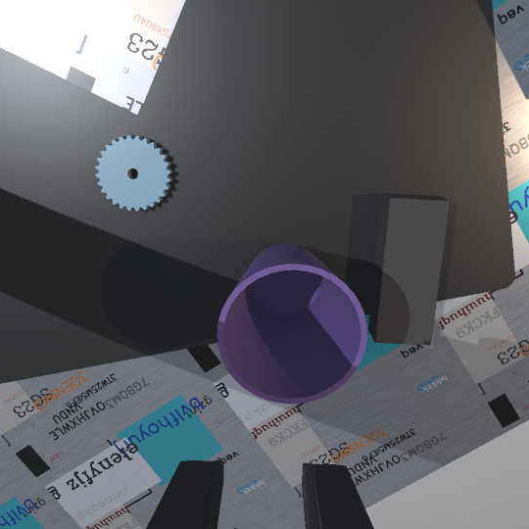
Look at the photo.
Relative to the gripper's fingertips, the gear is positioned 9 centimetres left, 5 centimetres up and 22 centimetres forward.
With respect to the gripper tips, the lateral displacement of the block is 8 centimetres right.
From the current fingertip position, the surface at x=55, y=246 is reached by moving 14 centimetres left, 0 centimetres up and 23 centimetres forward.
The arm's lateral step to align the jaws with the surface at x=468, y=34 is 12 centimetres right.
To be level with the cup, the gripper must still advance 21 centimetres.
